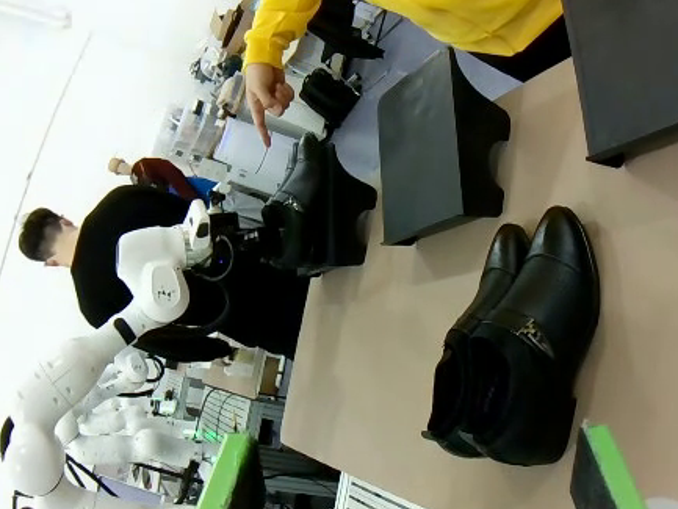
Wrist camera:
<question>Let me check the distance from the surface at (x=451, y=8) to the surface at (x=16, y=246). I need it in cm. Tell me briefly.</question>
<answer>542.0 centimeters</answer>
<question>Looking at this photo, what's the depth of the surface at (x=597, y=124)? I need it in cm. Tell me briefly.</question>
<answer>49.0 centimeters or so.</answer>
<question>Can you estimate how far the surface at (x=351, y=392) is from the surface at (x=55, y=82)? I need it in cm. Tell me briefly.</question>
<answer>Approximately 558.4 centimeters.</answer>
